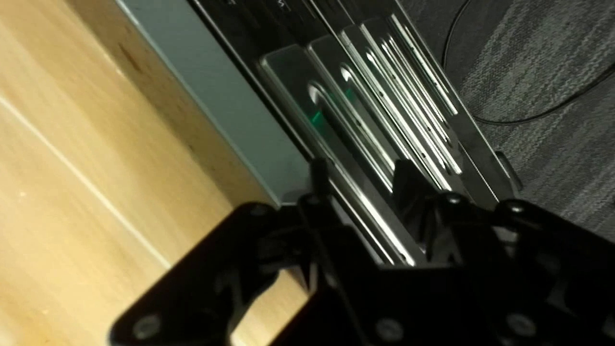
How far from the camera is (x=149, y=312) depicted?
0.270 ft

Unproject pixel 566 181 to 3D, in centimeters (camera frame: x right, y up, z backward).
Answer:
(77.7, -3.9, -106.5)

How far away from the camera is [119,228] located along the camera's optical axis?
0.540 feet

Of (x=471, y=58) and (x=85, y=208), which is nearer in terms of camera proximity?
(x=85, y=208)

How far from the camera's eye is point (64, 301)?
0.21 m

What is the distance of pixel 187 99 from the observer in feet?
0.41

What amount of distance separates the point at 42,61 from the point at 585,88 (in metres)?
1.19

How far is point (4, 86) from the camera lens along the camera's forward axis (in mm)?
142

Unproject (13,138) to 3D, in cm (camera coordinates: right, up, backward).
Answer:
(-13.2, 1.4, -15.6)

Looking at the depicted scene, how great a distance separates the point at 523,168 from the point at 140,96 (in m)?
1.20

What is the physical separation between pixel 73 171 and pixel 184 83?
7.1 centimetres

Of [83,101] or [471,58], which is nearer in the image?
[83,101]

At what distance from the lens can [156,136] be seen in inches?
5.21

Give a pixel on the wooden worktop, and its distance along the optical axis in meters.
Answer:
(62, 226), 0.178 meters

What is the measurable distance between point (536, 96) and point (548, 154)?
0.18 metres

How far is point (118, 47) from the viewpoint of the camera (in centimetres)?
12.1

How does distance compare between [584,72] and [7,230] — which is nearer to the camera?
[7,230]

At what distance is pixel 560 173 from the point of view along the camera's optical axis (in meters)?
1.06
